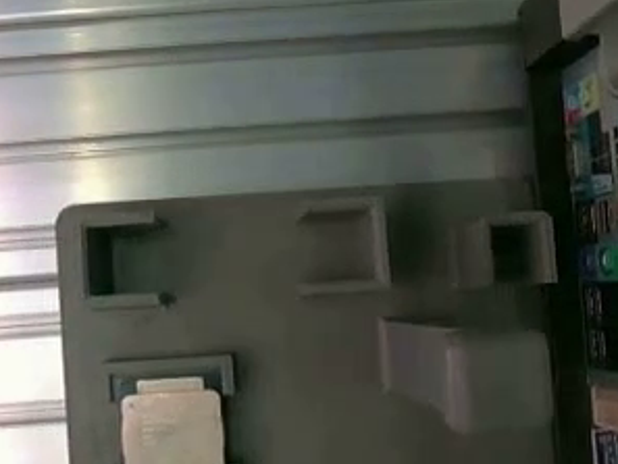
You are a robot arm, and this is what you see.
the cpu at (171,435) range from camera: 34.5 centimetres.
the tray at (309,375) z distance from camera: 36.7 centimetres.
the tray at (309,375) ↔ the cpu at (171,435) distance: 6.6 centimetres.
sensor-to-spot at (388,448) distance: 36.9 centimetres.
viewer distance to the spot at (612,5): 30.4 centimetres.
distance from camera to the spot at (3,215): 36.5 centimetres.
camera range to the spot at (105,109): 37.3 centimetres.
